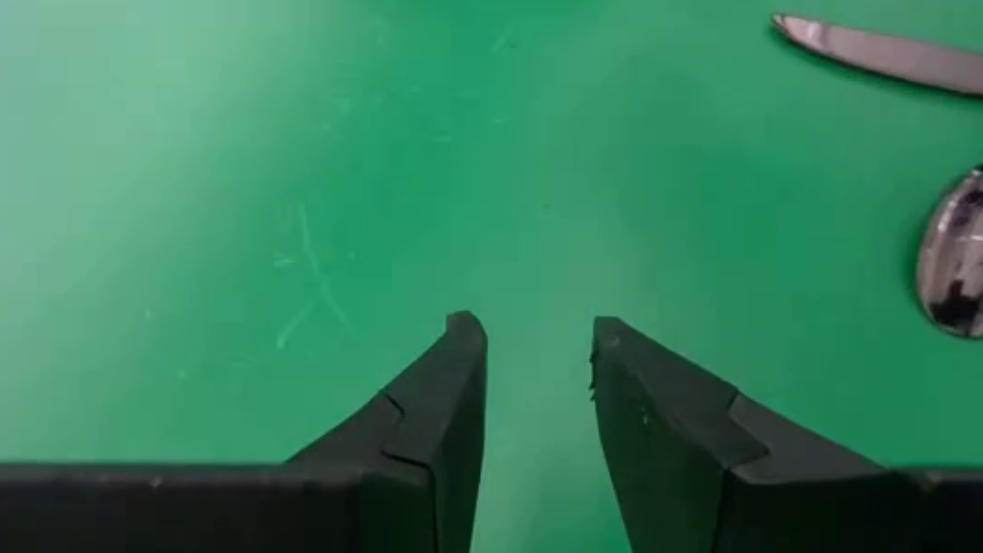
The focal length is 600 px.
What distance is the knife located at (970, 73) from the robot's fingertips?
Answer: 19.8 cm
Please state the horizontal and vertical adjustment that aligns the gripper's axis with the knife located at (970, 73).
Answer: right 15.5 cm, up 4.3 cm
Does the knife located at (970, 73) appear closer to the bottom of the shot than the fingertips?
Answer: no
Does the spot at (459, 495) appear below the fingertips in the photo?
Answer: yes
